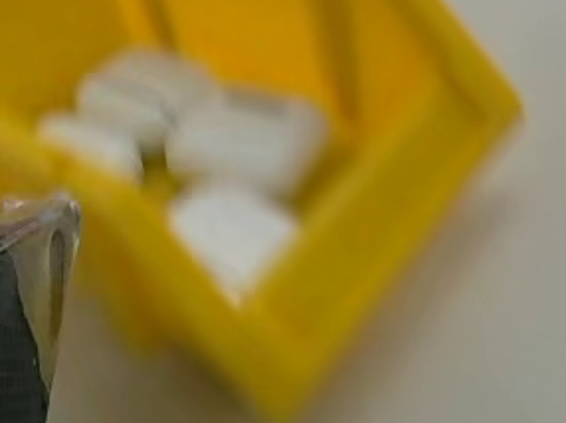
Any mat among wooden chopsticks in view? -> no
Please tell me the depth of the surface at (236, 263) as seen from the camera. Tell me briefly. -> It's roughly 21.5 cm from the lens.
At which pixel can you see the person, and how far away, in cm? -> I can't find the person in this picture.
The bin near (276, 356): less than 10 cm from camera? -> no
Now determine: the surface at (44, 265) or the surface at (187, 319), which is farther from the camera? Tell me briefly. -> That's the surface at (187, 319).
